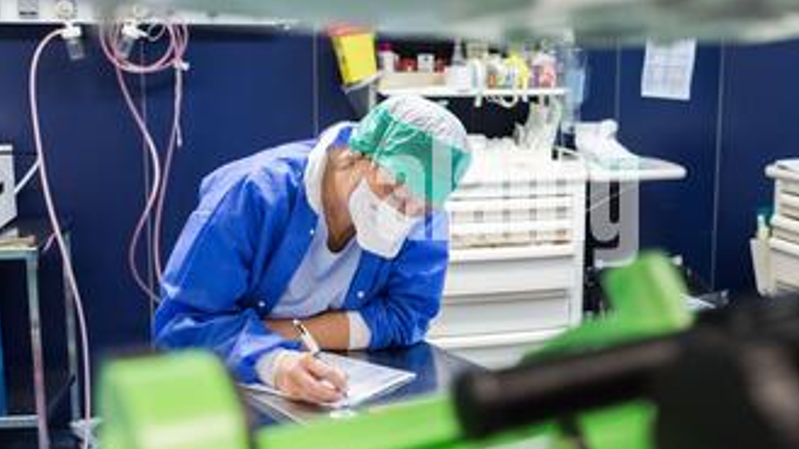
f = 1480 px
Of the surgical face mask and the surface at <110, 302>, the one sitting further away is the surface at <110, 302>.
Of the surface at <110, 120> and the surgical cap, the more remote from the camera is the surface at <110, 120>.
The distance separating the surgical face mask located at <377, 222> and the surgical cap located at <416, 146> is roughly 0.6 feet.
